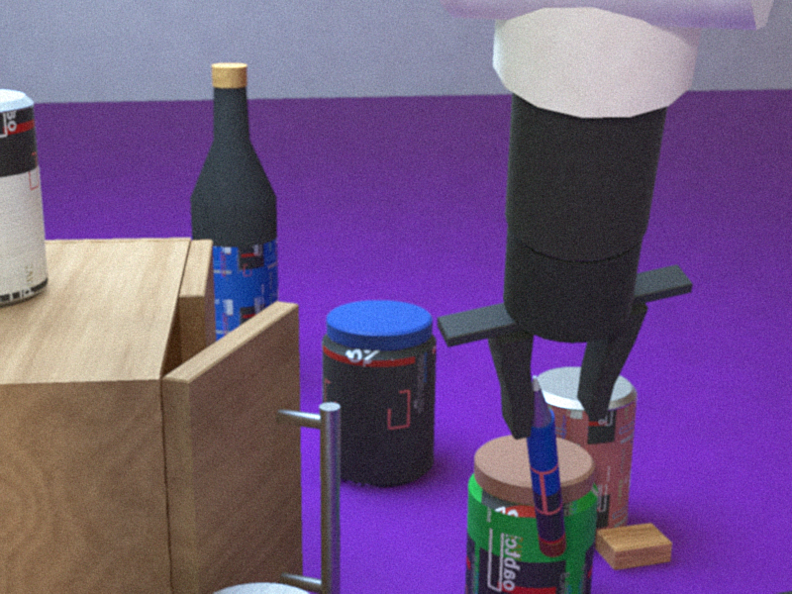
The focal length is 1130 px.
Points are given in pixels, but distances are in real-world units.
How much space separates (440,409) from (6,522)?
54.4 centimetres

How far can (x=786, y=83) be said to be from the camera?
3332 mm

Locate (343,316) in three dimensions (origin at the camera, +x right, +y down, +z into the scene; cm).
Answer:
(-4.1, 1.5, 87.2)

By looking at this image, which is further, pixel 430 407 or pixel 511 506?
pixel 430 407

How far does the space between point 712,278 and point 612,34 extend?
1117mm

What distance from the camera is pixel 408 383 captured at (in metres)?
0.85

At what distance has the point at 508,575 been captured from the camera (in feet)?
2.21

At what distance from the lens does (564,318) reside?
46.4cm

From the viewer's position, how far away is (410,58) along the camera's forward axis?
305.9 centimetres

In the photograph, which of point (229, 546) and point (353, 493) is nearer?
point (229, 546)

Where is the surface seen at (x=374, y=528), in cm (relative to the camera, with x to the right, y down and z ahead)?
(-1.5, 16.7, 81.7)

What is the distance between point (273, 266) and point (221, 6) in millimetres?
2059

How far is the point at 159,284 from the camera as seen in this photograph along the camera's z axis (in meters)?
0.66

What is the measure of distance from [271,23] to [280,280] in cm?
170.1

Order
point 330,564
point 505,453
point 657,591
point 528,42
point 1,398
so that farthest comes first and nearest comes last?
point 657,591 → point 505,453 → point 330,564 → point 1,398 → point 528,42

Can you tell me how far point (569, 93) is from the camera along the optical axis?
38.8cm

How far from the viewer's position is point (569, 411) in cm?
76.2
